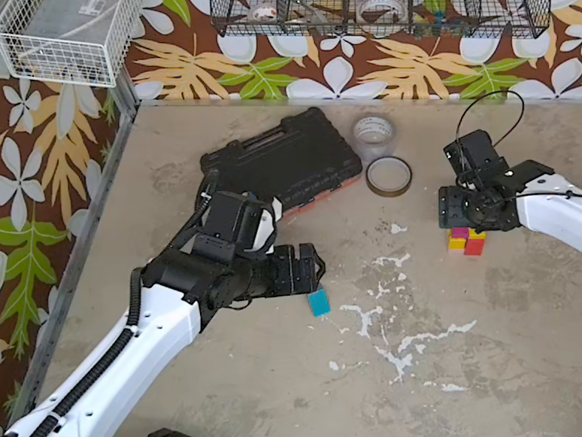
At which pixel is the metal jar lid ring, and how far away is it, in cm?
(384, 171), 110.5 cm
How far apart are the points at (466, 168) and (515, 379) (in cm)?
35.4
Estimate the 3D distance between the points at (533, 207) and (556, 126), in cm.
59.9
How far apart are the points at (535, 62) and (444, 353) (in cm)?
64.9
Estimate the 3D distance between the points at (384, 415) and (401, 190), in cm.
41.0
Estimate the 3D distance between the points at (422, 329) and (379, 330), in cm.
7.1
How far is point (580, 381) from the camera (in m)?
0.858
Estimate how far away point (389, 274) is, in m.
0.971
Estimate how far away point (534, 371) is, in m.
0.866
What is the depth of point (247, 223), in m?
0.650
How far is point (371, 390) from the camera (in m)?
0.847
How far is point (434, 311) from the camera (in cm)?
92.8
